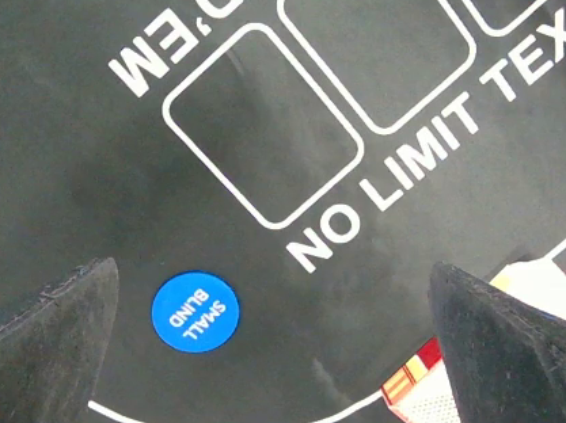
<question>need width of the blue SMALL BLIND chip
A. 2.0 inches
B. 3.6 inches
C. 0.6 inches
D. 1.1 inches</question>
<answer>A.</answer>
